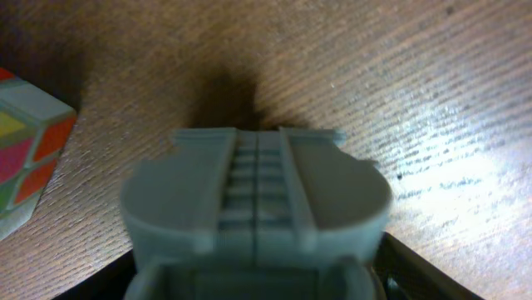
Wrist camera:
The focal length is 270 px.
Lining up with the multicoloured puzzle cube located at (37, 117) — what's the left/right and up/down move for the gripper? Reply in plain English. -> Jog 6.7cm left and 4.7cm up.
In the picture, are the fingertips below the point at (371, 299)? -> No.
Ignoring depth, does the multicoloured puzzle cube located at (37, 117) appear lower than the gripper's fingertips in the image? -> No.
